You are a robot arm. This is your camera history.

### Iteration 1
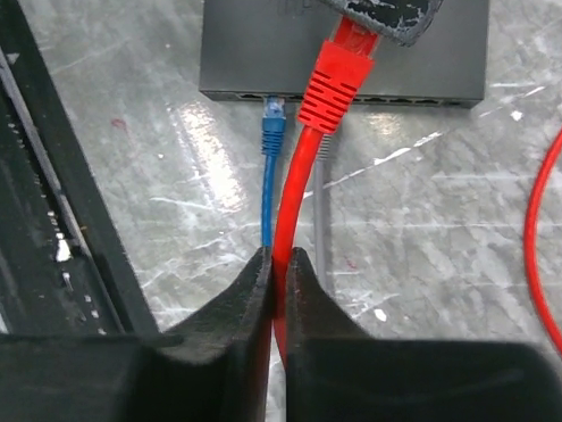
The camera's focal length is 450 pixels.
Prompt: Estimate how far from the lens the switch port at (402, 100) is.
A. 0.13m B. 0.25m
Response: B

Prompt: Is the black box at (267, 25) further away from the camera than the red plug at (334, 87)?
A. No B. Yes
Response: B

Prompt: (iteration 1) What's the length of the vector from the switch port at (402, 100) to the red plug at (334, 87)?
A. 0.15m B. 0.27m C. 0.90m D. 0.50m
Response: A


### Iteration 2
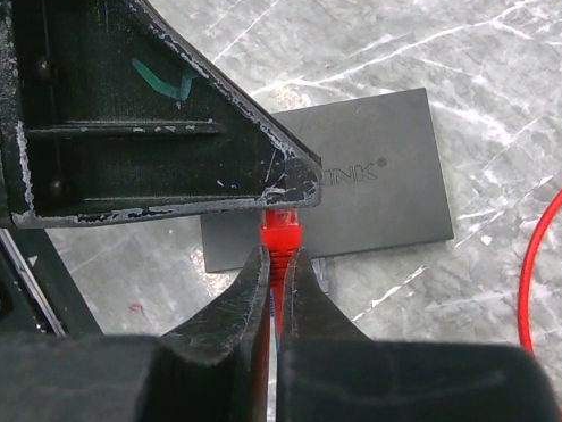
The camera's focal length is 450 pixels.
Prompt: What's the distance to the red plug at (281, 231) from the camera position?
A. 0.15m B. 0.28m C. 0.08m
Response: A

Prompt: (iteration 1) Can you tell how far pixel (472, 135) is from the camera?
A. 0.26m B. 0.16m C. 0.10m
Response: A

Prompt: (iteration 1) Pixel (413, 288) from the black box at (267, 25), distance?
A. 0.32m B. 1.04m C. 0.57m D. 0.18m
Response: D

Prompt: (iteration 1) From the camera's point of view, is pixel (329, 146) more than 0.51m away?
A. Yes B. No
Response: B

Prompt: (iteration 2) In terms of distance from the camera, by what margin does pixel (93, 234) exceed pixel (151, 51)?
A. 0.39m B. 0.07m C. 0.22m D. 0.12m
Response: C

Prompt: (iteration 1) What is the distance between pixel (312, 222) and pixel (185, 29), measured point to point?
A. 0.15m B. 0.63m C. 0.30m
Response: A

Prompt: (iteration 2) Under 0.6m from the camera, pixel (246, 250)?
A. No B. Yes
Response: B

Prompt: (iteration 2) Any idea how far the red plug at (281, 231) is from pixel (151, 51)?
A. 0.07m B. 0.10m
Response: A

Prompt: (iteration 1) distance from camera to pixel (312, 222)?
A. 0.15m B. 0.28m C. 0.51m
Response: B

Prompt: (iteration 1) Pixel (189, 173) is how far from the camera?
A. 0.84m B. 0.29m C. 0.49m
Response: B

